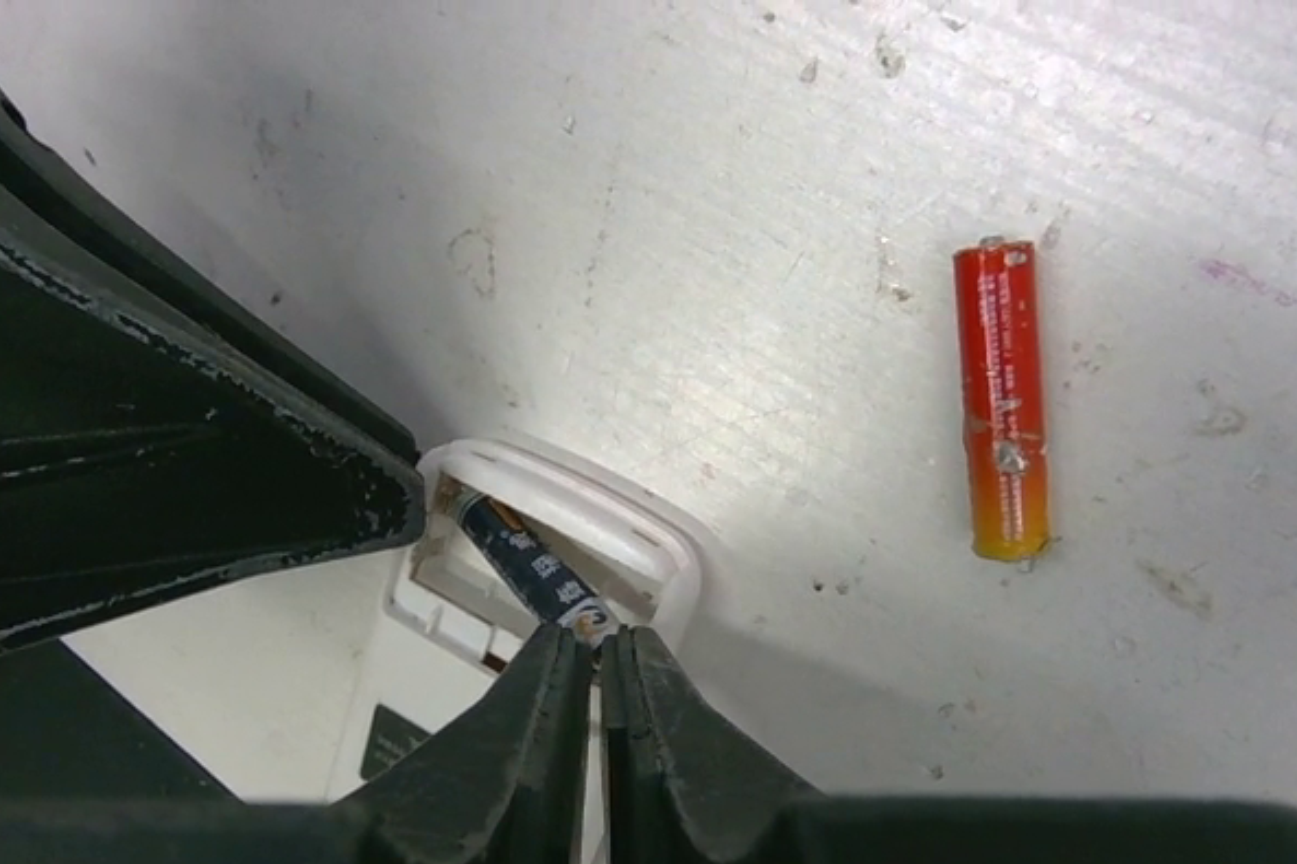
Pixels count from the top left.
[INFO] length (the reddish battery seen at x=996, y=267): 4.3 centimetres.
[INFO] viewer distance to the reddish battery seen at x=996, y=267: 12.3 centimetres.
